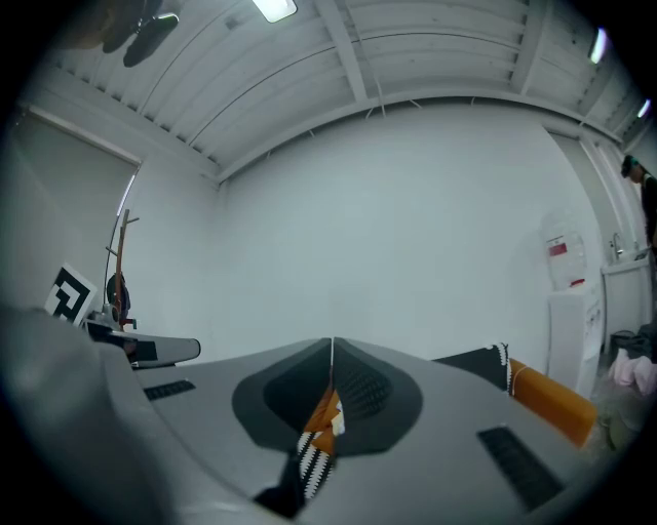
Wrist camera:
Measured from the camera, the closer of pixel (206, 306) and pixel (427, 296) is pixel (427, 296).
Measured from the camera, the closer of pixel (193, 294) and pixel (300, 148) is pixel (193, 294).
Depth comparison of pixel (306, 294) and pixel (208, 318): the farther is pixel (208, 318).
The estimated depth of pixel (201, 202) from the camera is 1.4 m.
